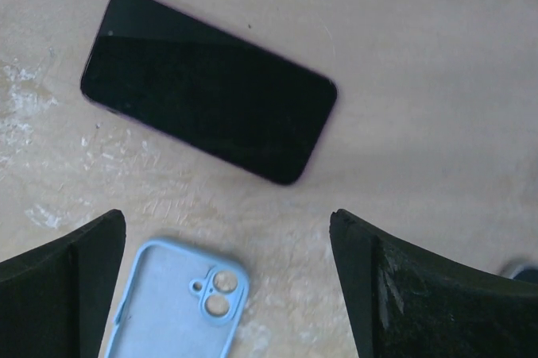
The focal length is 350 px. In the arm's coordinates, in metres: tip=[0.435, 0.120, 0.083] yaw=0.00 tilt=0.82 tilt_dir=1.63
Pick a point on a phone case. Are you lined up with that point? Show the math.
Phone case: at (169, 333)
Where the gripper would land if it went straight down: (236, 196)
Error right in the picture ≈ -0.045 m
Error up in the picture ≈ -0.094 m
Picture right, in the arm's axes = (cos(yaw), sin(yaw)) = (cos(0.00), sin(0.00)) = (1.000, 0.000)
Picture up, in the arm's axes = (-sin(yaw), cos(yaw)) = (0.000, 1.000)
Move = error right × picture right + error up × picture up = -0.045 × (1.000, 0.000) + (-0.094) × (0.000, 1.000) = (-0.045, -0.094) m
New position = tip + move = (0.435, 0.120) + (-0.045, -0.094) = (0.390, 0.026) m
Distance to move = √((-0.045)² + (-0.094)²) = 0.104 m
Lined up (within 0.02 m)? 0.104 ≥ 0.02, so no
